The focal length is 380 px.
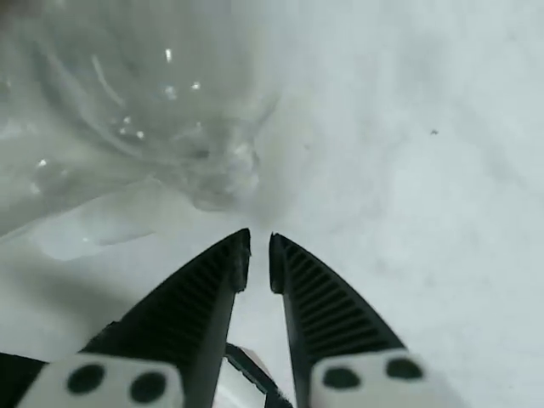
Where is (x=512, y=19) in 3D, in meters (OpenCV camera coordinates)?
(0.051, -0.041, 0.084)

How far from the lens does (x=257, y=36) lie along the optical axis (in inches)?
3.64

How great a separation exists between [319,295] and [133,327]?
47 millimetres

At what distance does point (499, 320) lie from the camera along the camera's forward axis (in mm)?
146

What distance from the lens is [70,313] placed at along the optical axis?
0.616ft

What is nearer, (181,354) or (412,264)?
(181,354)

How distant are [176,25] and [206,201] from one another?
0.055m

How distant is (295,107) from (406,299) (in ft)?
0.285

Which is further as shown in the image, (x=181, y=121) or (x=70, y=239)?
(x=70, y=239)

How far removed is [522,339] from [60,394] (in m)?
0.160

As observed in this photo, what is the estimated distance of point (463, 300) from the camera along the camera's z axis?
0.141 metres

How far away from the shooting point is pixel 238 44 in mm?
95

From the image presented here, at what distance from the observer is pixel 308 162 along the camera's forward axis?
11.3 centimetres

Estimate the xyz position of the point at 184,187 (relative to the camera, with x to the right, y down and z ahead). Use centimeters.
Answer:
(-3.1, -0.6, 12.6)

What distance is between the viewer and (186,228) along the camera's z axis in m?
0.139

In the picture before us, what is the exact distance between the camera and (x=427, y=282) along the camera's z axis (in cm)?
13.8

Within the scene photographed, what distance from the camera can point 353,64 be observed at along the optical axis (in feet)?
0.306

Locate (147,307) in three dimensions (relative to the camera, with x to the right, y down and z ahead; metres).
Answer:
(-0.033, 0.026, 0.096)

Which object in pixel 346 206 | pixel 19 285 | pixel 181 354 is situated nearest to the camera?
pixel 181 354

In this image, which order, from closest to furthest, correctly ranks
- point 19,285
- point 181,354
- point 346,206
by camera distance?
point 181,354 < point 346,206 < point 19,285

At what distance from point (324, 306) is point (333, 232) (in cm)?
3.6

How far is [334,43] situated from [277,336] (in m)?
0.135
